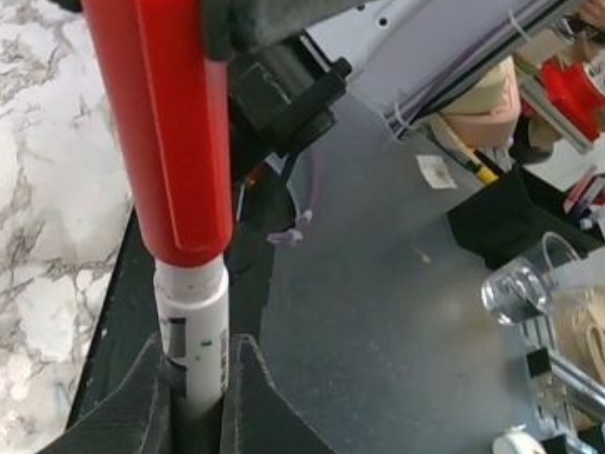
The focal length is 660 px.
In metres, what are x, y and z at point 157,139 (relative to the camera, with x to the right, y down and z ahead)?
(-0.014, -0.008, 0.062)

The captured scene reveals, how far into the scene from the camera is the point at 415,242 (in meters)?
0.746

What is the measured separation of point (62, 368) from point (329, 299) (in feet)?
0.885

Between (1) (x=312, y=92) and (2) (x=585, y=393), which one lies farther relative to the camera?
(2) (x=585, y=393)

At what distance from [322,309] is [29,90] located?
11.57 inches

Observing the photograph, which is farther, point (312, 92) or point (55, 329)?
point (312, 92)

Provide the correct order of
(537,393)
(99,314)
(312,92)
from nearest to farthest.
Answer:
(99,314)
(312,92)
(537,393)

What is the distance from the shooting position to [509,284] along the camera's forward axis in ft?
2.562

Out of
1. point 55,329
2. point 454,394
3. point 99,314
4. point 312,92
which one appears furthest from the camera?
point 454,394

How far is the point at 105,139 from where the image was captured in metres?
0.491

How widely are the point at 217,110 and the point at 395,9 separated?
42.5cm

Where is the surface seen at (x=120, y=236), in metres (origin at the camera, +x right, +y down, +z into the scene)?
(-0.128, 0.006, 0.453)

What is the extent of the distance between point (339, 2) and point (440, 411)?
0.594 metres

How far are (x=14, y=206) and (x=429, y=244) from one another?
49.1 centimetres

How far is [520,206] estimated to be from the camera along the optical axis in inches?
30.11

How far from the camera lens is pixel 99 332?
0.400 m

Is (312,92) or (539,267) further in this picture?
(539,267)

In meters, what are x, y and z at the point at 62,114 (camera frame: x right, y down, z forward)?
(-0.177, -0.083, 0.473)

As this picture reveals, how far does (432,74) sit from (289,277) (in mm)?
391

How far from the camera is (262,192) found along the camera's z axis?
585mm

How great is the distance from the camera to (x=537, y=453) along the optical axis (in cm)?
64.3

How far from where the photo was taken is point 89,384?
37.6 centimetres

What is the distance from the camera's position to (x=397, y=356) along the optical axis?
613 mm
